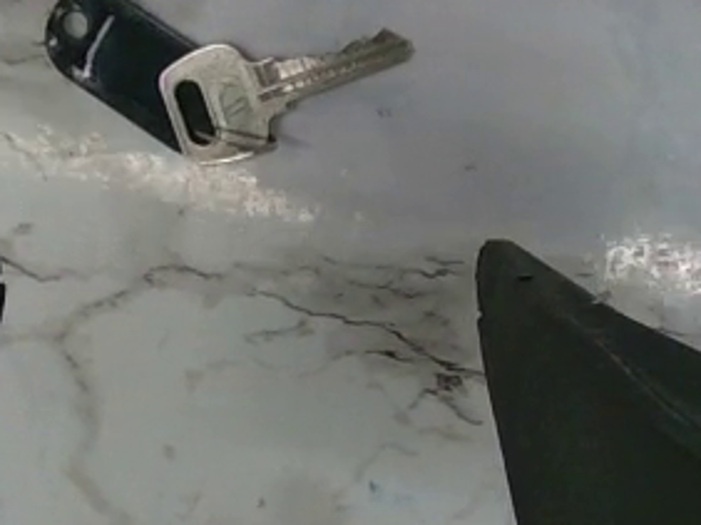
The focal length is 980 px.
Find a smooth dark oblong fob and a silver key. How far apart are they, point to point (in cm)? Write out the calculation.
Smooth dark oblong fob: at (108, 46), depth ≈ 21.3 cm
Silver key: at (224, 100), depth ≈ 20.8 cm
Offset in the image plane ≈ 2.8 cm
Depth offset = 21.3 − 20.8 = 0.5 cm
Total distance = √(offset in the image plane² + depth offset²) = √(2.8² + 0.5²) = 2.8 cm
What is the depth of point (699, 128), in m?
0.190
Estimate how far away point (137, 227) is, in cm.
22.4
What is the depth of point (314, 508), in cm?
23.0
